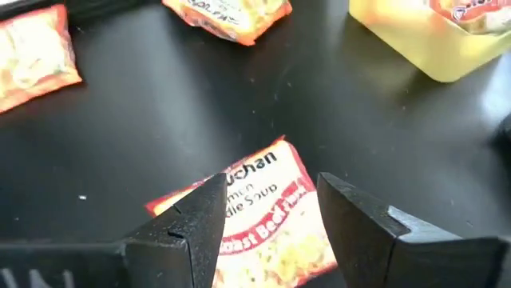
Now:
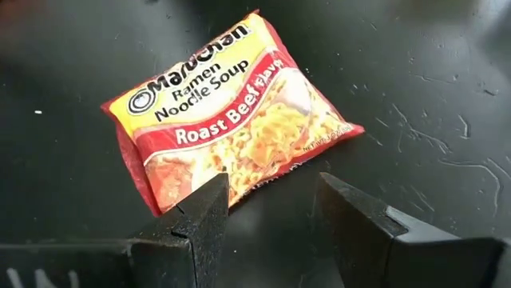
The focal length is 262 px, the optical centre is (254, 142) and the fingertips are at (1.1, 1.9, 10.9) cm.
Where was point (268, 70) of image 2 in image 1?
[293, 195]
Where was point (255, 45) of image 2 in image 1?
[283, 171]
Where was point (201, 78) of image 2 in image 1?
[237, 194]
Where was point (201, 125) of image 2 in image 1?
[235, 237]
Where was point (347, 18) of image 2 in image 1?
[353, 143]
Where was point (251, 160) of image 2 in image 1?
[276, 274]
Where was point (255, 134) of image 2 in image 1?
[280, 251]
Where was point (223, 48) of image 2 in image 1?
[256, 170]
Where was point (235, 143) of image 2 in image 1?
[263, 257]
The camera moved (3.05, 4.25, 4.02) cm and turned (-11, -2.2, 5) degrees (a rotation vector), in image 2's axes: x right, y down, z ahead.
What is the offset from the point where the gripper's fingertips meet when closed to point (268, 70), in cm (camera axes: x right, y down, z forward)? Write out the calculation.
Match in image 1: (293, 195)
Lens distortion: small
Corrected for the turn = (293, 195) rotated by (11, 2.2, -5) degrees = (305, 140)
Disparity in y = 140 - 70 = 70 px
Pixels from centre = 140 - 142 = -2 px
Depth = (focal length * move down - pixels from centre * move ahead) / disparity = (262 * 4.25 - (-2) * 4.02) / 70 = (1113.5 - (-8.04)) / 70 = 1121.54 / 70 = 16.0 cm
Right of the camera = (x - centre x) * depth / focal length = (268 - 254) * 16.0 / 262 = 0.9 cm
Down from the camera = (y - centre y) * depth / focal length = (70 - 142) * 16.0 / 262 = -4.4 cm
Offset = (right, down, depth) - fingertips = (0.9, -4.4, 16.0) - (1.1, 1.9, 10.9) = (-0.2, -6.3, 5.1) cm
Is that point where the fingertips would close? no
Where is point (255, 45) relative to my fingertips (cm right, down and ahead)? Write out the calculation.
Match in image 1: (283, 171)
Lens distortion: small
Corrected for the turn = (283, 171) rotated by (11, 2.2, -5) degrees = (293, 118)
Disparity in y = 118 - 45 = 73 px
Pixels from centre = 118 - 142 = -24 px
Depth = (focal length * move down - pixels from centre * move ahead) / disparity = (262 * 4.25 - (-24) * 4.02) / 73 = (1113.5 - (-96.48)) / 73 = 1209.98 / 73 = 16.6 cm
Right of the camera = (x - centre x) * depth / focal length = (255 - 254) * 16.6 / 262 = 0.1 cm
Down from the camera = (y - centre y) * depth / focal length = (45 - 142) * 16.6 / 262 = -6.1 cm
Offset = (right, down, depth) - fingertips = (0.1, -6.1, 16.6) - (1.1, 1.9, 10.9) = (-1.0, -8.0, 5.7) cm
Is that point where the fingertips would close? no
